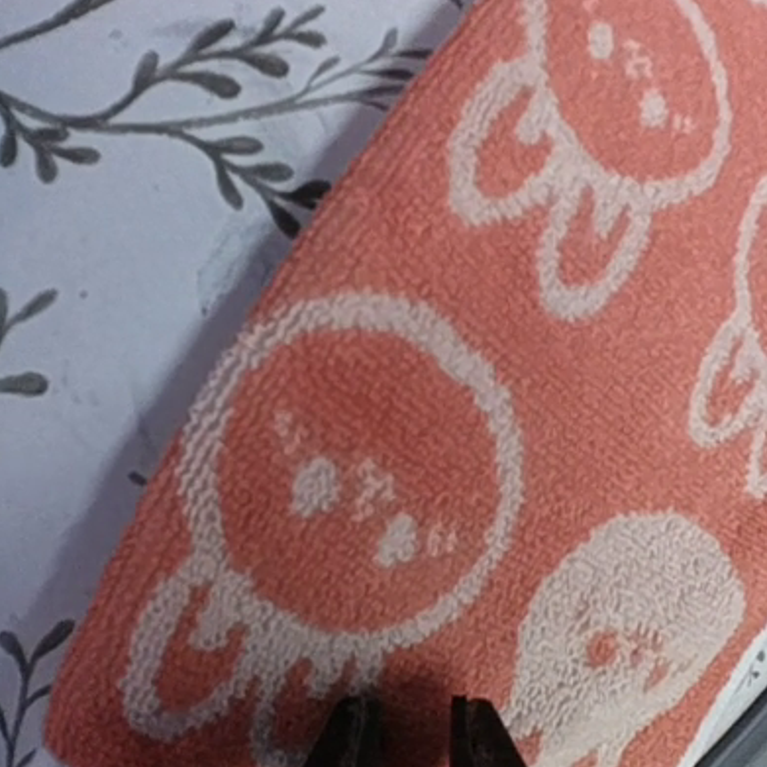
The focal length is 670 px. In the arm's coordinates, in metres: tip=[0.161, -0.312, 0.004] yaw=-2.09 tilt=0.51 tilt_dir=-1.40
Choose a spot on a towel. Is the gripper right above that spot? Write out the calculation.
Towel: pixel (511, 454)
Where the gripper would land: (414, 725)
Gap right in the picture ≈ 0.014 m
Gap up in the picture ≈ 0.042 m
Picture right, in the arm's axes = (cos(yaw), sin(yaw)) = (cos(-2.09), sin(-2.09)) = (-0.496, -0.868)
Picture up, in the arm's axes = (-sin(yaw), cos(yaw)) = (0.868, -0.496)
Move = gap right × picture right + gap up × picture up = 0.014 × (-0.496, -0.868) + 0.042 × (0.868, -0.496) = (0.030, -0.033) m
Target = tip + move = (0.161, -0.312) + (0.030, -0.033) = (0.191, -0.345) m
Length of the move = √(0.030² + (-0.033)²) = 0.045 m
Lined up (within 0.02 m)? 0.045 ≥ 0.02, so no
